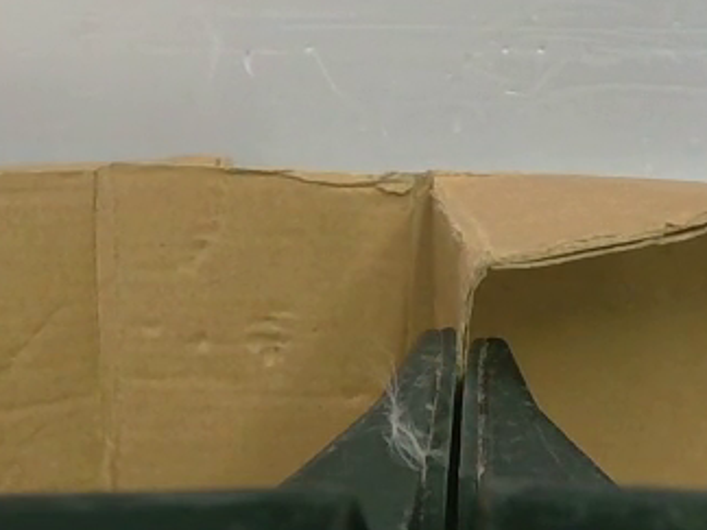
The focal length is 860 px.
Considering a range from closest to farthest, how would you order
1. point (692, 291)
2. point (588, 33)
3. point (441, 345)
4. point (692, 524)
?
point (692, 524) < point (441, 345) < point (692, 291) < point (588, 33)

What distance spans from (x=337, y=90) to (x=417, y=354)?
0.888 ft

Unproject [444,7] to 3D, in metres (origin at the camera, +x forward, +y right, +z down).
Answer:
(0.369, 0.040, -0.112)

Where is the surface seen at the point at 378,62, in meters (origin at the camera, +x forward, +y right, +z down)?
(0.381, 0.012, -0.090)

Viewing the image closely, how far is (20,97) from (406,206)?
249 mm

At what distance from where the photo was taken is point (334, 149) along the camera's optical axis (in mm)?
405

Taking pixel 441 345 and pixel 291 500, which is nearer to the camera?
pixel 291 500

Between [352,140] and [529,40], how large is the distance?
9.4cm

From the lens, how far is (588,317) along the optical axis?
185 mm

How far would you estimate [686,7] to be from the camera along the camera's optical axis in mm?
380

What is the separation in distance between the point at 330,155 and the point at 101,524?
376 millimetres

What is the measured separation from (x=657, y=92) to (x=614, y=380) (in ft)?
0.845

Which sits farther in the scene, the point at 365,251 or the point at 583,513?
the point at 365,251

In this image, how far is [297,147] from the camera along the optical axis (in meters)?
0.403

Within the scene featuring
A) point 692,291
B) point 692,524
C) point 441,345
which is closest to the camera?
point 692,524

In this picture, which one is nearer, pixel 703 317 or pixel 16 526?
pixel 16 526

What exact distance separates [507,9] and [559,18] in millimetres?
26

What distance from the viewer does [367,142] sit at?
1.327 ft

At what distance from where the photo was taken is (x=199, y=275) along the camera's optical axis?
0.659 feet

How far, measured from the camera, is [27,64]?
0.368 meters

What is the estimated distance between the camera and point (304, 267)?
19.7 centimetres

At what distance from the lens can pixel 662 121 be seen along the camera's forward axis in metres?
0.414

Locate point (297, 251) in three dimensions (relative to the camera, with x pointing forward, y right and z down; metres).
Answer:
(0.195, -0.012, -0.003)
